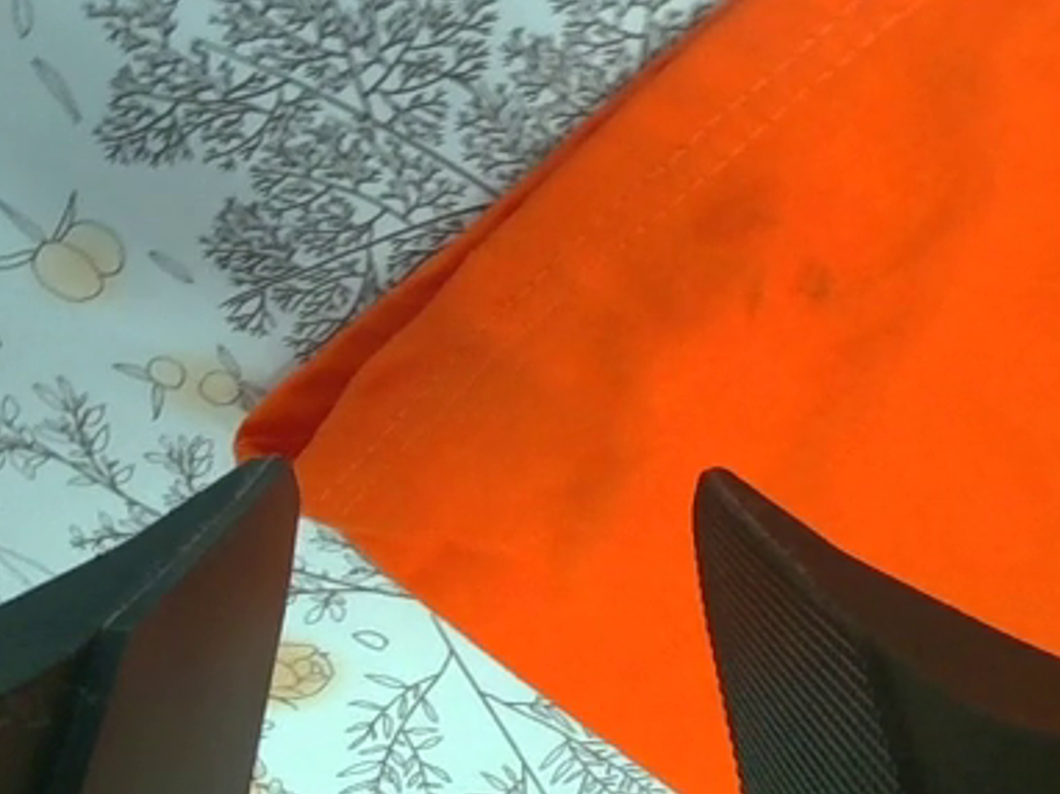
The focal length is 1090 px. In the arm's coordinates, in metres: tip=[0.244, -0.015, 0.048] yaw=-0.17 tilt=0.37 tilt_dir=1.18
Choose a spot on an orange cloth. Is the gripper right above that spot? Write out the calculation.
Orange cloth: at (994, 240)
Spot straight below the gripper: (470, 373)
Error right in the image ≈ 0.080 m
Error up in the image ≈ 0.024 m
Image right, in the arm's axes = (cos(yaw), sin(yaw)) = (cos(-0.17), sin(-0.17)) = (0.986, -0.169)
Image up, in the arm's axes = (-sin(yaw), cos(yaw)) = (0.169, 0.986)
Move = error right · image right + error up · image up = 0.080 · (0.986, -0.169) + 0.024 · (0.169, 0.986) = (0.083, 0.010) m
Target = tip + move = (0.244, -0.015) + (0.083, 0.010) = (0.327, -0.005) m
Distance to move = √(0.083² + 0.010²) = 0.084 m
Lined up (within 0.02 m)? 0.084 ≥ 0.02, so no
